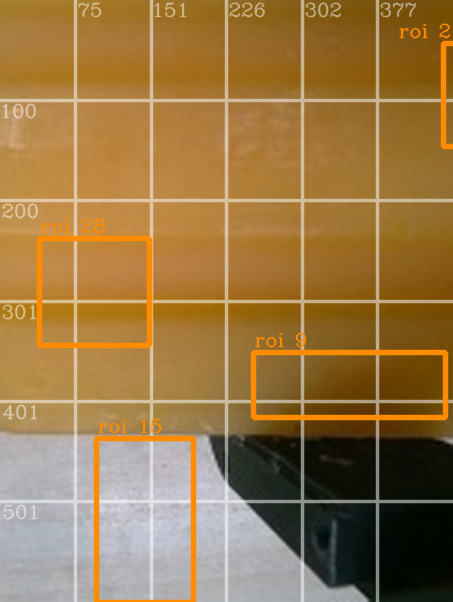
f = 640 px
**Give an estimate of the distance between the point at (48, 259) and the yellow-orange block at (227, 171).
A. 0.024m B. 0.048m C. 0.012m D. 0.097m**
A

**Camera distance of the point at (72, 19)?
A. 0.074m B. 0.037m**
A

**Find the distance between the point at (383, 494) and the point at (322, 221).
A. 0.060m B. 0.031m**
B

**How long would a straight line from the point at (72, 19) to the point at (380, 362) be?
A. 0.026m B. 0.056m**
B

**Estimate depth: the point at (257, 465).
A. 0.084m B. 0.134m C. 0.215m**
A

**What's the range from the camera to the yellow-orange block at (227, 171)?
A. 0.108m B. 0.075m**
B

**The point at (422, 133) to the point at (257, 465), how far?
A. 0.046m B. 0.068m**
A

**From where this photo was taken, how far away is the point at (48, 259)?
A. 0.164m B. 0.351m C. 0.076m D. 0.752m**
C

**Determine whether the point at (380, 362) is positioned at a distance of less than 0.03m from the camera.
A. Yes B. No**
B

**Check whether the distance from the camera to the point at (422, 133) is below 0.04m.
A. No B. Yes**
A

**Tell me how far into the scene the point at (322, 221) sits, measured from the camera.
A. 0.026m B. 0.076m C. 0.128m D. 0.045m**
B

